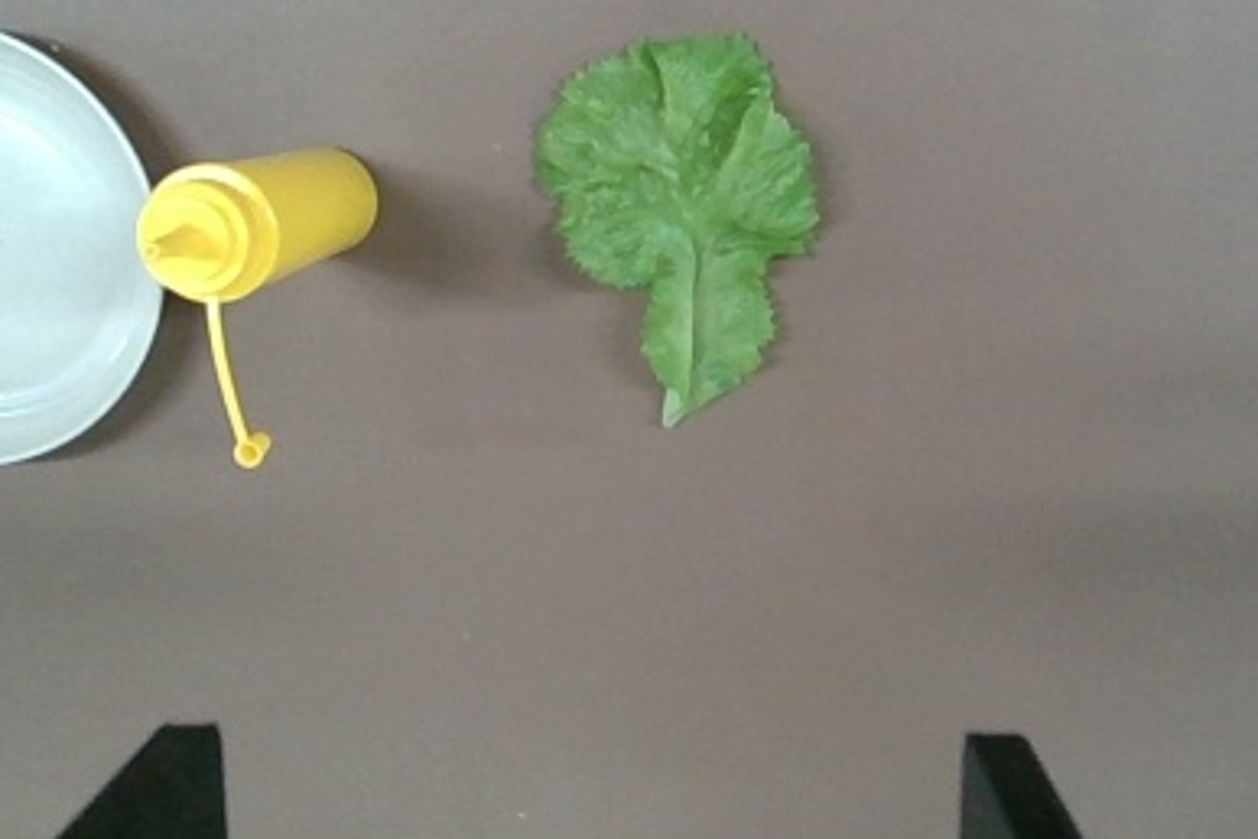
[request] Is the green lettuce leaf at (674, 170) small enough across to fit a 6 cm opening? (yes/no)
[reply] no
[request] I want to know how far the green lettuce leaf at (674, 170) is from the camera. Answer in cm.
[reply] 54.0 cm
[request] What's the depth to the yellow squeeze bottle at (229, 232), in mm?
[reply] 416 mm
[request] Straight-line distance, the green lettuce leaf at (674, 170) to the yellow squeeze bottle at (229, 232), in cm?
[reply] 19.5 cm
